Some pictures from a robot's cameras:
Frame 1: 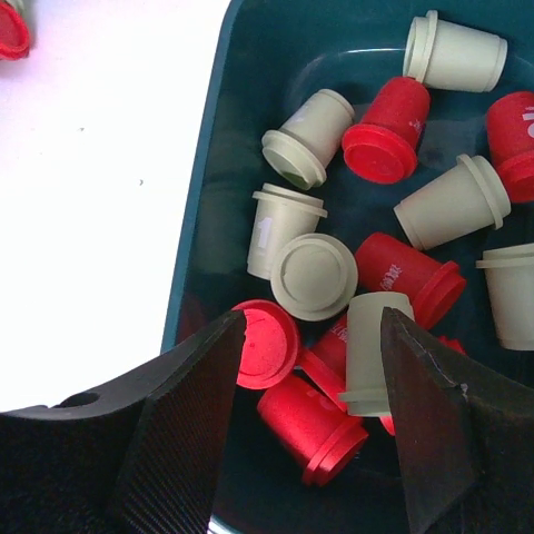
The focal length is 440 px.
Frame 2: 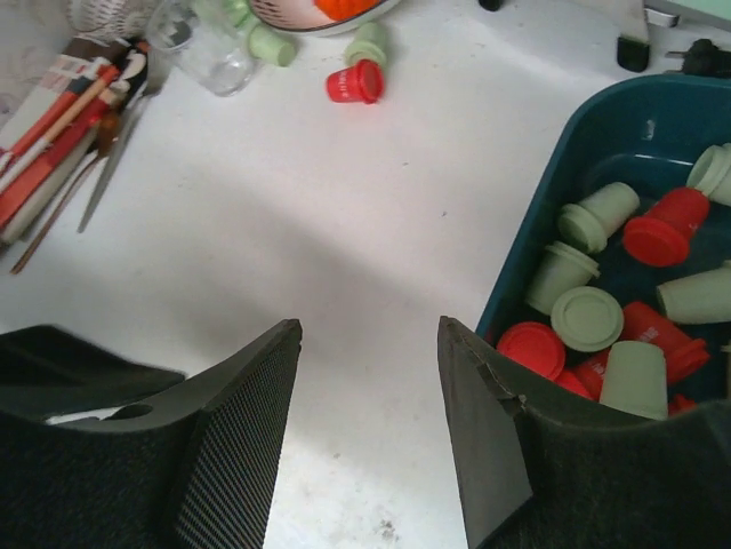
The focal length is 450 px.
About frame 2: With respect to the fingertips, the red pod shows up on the right side of the frame.
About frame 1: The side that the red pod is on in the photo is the right.
